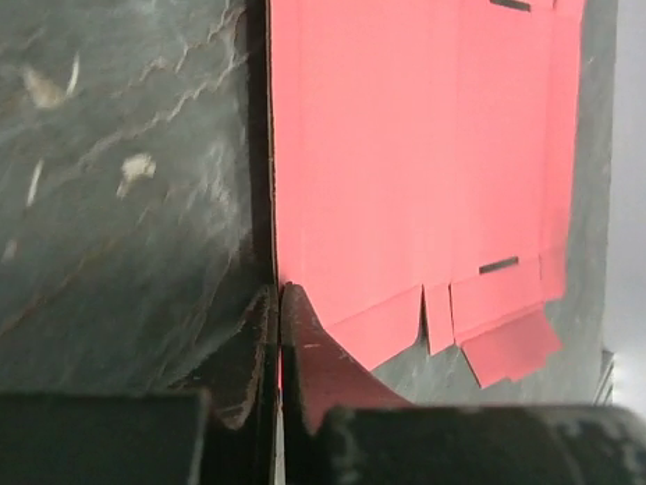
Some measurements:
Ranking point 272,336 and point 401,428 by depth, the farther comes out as point 272,336.
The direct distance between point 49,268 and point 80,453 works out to 8.2 cm.
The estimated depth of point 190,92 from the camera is 12.5 cm.
